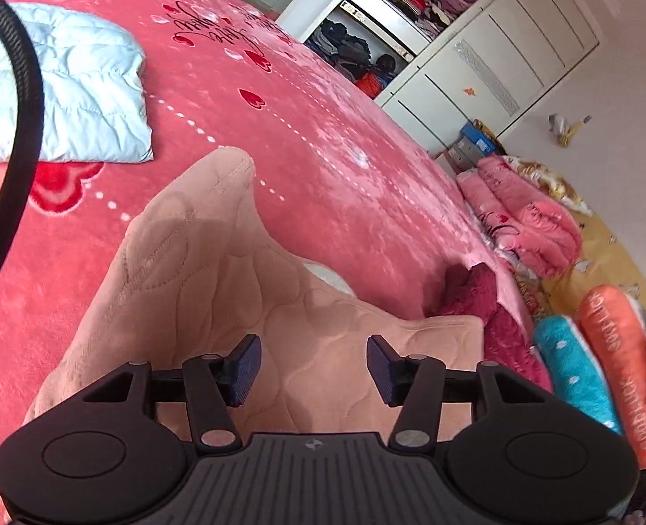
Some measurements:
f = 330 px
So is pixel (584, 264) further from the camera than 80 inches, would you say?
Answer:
No
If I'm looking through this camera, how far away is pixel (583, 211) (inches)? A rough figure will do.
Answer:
Roughly 43 inches.
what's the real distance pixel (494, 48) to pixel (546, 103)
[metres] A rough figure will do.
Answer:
Just about 0.57 metres.
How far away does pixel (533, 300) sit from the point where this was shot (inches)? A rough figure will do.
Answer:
Roughly 40 inches.
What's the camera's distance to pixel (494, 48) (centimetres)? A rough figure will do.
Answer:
About 171 centimetres from the camera.
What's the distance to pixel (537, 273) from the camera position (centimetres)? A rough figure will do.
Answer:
Close to 112 centimetres.
